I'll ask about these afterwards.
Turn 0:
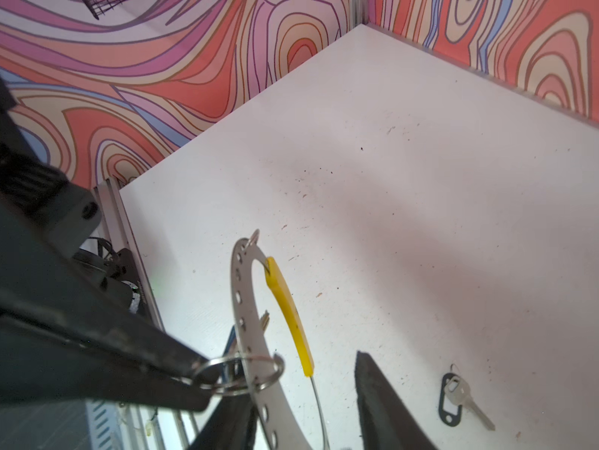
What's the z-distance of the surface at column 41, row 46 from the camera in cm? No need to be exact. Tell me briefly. 41 cm, roughly.
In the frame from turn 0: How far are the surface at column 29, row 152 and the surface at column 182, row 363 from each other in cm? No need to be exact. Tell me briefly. The distance is about 10 cm.
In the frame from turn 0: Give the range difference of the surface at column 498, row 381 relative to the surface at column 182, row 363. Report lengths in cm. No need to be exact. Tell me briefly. My estimate is 21 cm.
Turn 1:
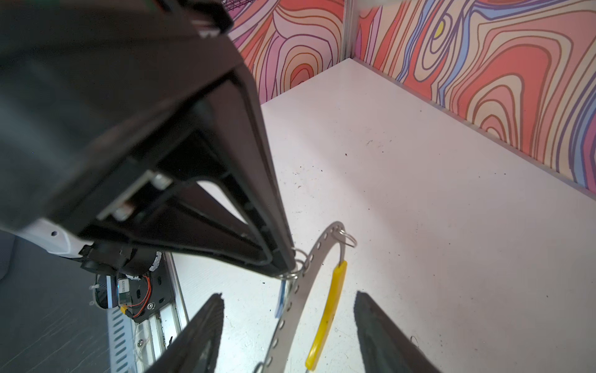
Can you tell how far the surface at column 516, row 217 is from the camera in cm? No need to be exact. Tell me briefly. About 38 cm from the camera.
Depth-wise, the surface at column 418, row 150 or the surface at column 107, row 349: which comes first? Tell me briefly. It looks like the surface at column 107, row 349 is nearer.
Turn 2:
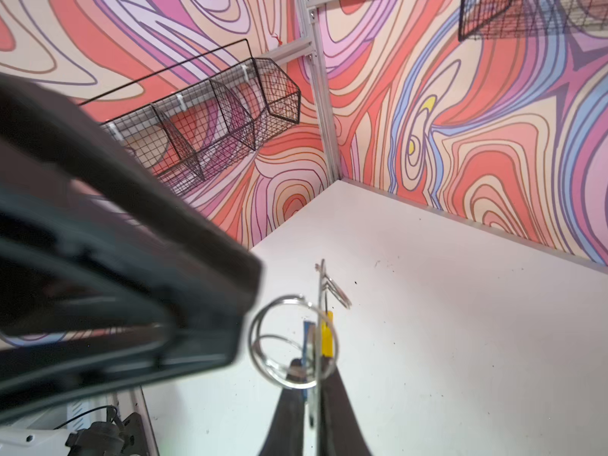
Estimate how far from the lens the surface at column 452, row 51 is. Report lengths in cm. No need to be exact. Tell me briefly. About 48 cm.
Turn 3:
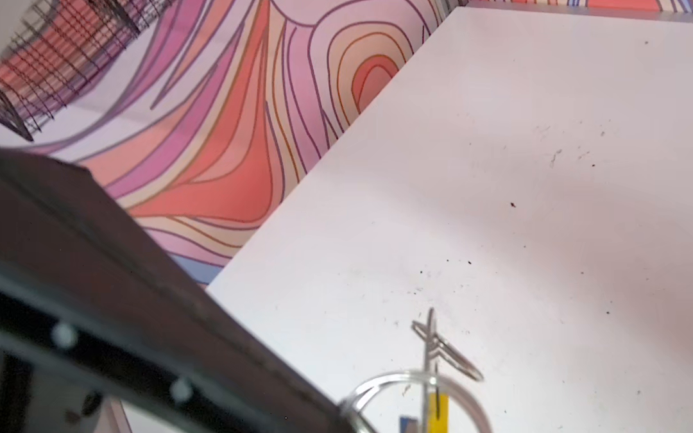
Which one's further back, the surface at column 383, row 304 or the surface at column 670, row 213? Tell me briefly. The surface at column 383, row 304 is the farther one.
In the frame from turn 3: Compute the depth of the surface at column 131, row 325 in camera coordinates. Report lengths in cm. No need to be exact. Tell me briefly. I'd estimate 6 cm.
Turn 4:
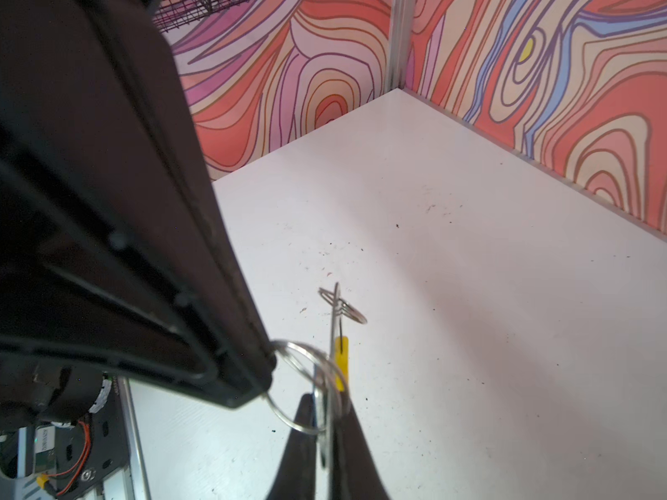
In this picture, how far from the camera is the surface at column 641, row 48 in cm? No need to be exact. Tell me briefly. It's roughly 39 cm from the lens.
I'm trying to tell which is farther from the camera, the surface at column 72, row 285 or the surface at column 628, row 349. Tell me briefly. The surface at column 628, row 349 is deeper.
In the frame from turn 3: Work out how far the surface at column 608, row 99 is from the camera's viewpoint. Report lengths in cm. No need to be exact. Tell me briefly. I'd say 43 cm.
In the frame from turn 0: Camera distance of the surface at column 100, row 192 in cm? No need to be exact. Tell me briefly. Roughly 56 cm.
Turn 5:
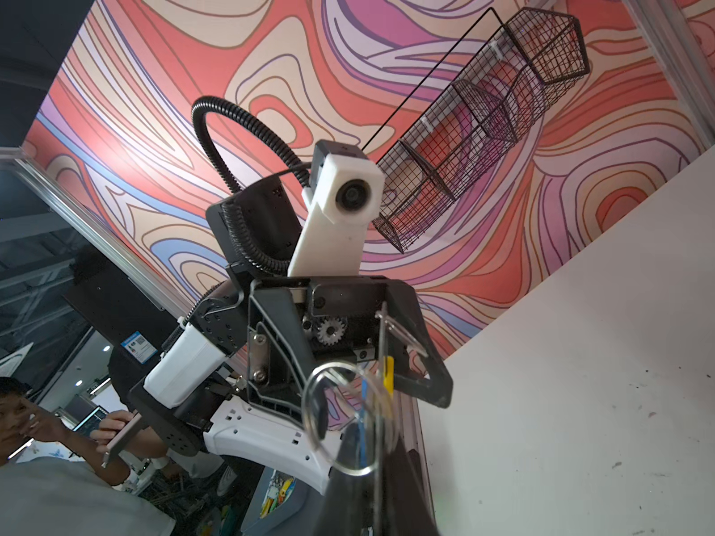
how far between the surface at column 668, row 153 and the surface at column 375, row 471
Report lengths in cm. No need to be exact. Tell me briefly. About 80 cm, straight-line.
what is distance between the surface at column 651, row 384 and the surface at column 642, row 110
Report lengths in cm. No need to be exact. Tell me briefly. About 49 cm, straight-line.
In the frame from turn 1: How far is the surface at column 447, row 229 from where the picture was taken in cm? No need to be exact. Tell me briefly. Around 38 cm.
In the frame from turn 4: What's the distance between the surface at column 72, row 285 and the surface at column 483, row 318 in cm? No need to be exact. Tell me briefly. About 41 cm.
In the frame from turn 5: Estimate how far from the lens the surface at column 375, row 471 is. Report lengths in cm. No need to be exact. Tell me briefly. That's 7 cm.
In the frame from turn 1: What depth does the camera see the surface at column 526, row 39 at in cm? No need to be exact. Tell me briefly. Looks like 39 cm.
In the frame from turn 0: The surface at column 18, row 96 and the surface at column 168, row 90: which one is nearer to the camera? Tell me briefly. Looks like the surface at column 18, row 96.
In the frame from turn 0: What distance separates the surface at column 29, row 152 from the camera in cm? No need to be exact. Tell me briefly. I'd say 10 cm.
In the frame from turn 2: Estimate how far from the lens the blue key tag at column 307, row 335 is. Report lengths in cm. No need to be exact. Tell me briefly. About 8 cm from the camera.
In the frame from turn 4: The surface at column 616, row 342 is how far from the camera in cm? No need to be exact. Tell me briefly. Estimated at 35 cm.
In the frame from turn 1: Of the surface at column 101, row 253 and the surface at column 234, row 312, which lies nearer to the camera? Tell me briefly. Looks like the surface at column 101, row 253.
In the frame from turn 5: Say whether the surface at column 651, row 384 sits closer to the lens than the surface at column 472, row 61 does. yes
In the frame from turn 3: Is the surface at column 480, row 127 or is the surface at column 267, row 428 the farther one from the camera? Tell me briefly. It would be the surface at column 480, row 127.
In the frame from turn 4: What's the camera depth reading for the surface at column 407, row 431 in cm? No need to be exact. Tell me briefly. That's 31 cm.
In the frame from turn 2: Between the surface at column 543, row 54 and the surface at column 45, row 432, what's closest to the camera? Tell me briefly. The closer one is the surface at column 45, row 432.
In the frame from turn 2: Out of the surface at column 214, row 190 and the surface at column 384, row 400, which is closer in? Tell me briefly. The surface at column 384, row 400, I think.
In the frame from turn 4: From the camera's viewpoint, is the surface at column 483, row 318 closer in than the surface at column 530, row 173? yes
